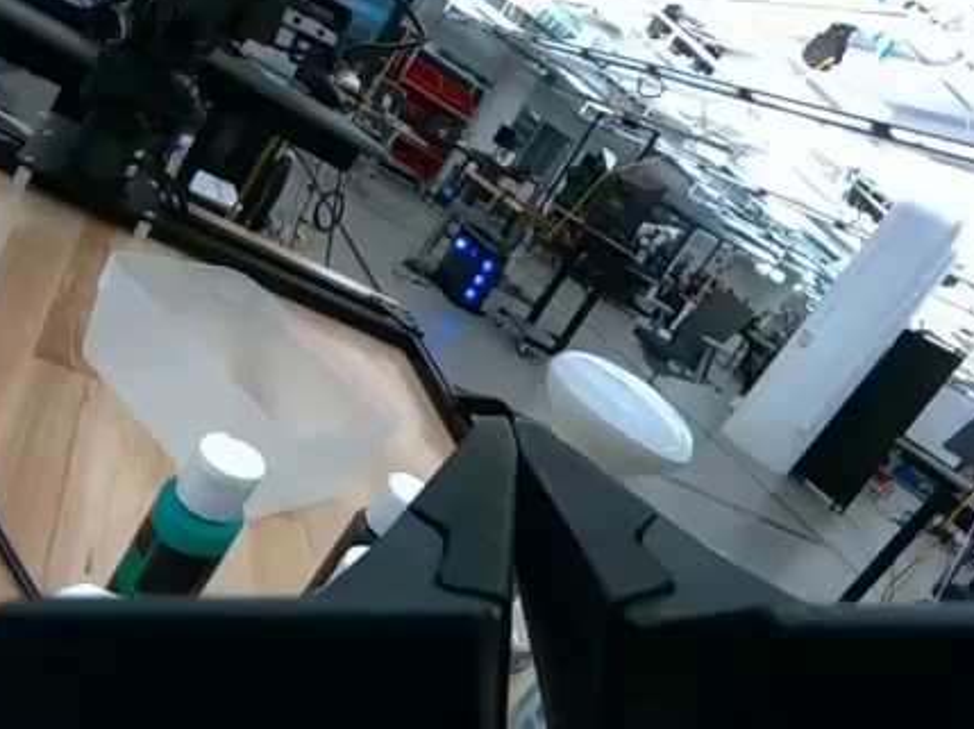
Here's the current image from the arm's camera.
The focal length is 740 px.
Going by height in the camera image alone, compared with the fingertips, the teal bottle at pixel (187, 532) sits lower.
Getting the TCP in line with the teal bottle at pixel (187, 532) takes 4.1 in to the left and 4.3 in down.
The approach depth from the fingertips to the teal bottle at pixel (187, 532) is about 4.9 in.
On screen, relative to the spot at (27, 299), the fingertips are lower.
